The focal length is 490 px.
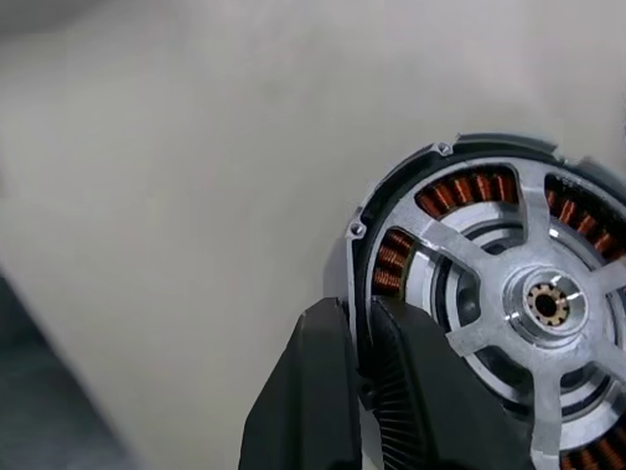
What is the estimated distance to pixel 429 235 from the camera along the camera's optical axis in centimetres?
10.7

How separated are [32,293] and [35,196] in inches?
1.27

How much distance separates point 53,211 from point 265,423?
12.8 cm

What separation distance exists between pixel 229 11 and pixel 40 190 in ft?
0.29

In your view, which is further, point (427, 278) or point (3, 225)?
point (3, 225)

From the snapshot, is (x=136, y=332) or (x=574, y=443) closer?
(x=574, y=443)

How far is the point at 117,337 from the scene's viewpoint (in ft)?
0.49

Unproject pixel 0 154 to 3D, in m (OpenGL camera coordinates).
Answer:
(-0.106, 0.027, -0.163)

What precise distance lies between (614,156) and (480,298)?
100 millimetres

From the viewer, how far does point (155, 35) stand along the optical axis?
17.3cm

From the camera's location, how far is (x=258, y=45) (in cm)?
17.3

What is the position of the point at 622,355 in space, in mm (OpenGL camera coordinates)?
(64, -25, -101)

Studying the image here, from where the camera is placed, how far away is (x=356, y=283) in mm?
104

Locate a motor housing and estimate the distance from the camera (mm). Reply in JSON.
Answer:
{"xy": [528, 334], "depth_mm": 100}

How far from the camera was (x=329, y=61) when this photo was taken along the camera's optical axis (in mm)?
172

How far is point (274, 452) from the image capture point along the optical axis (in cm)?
5.9

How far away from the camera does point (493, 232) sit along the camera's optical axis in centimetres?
11.2

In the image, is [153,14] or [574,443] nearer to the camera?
[574,443]

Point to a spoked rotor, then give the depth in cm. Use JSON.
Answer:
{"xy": [547, 304], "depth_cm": 10.3}
